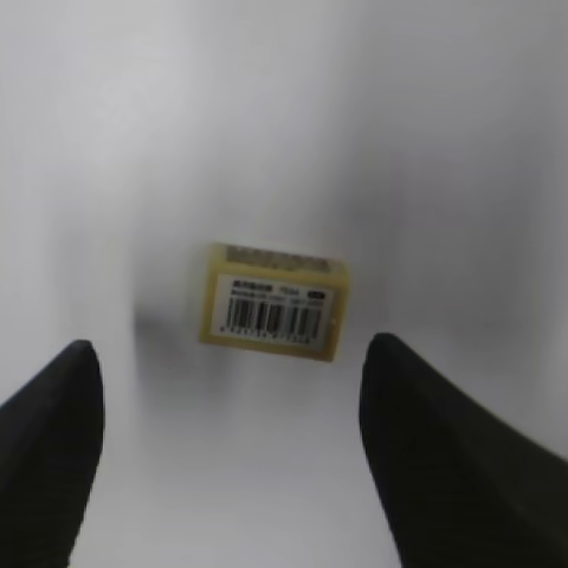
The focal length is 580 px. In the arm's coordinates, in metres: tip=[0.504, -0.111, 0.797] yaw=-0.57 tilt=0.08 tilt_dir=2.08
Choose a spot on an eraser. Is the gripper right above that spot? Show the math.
Eraser: pixel (271, 309)
Going straight down, the gripper lands at: (237, 356)
Error right in the picture ≈ 0.007 m
Error up in the picture ≈ 0.012 m
Picture right, in the arm's axes = (cos(yaw), sin(yaw)) = (cos(-0.57), sin(-0.57)) = (0.842, -0.540)
Picture up, in the arm's axes = (-sin(yaw), cos(yaw)) = (0.540, 0.842)
Move = error right × picture right + error up × picture up = 0.007 × (0.842, -0.540) + 0.012 × (0.540, 0.842) = (0.012, 0.006) m
Goal = tip + move = (0.504, -0.111) + (0.012, 0.006) = (0.516, -0.105) m
Length of the move = √(0.012² + 0.006²) = 0.013 m
Lined up (within 0.02 m)? 0.013 < 0.02, so yes
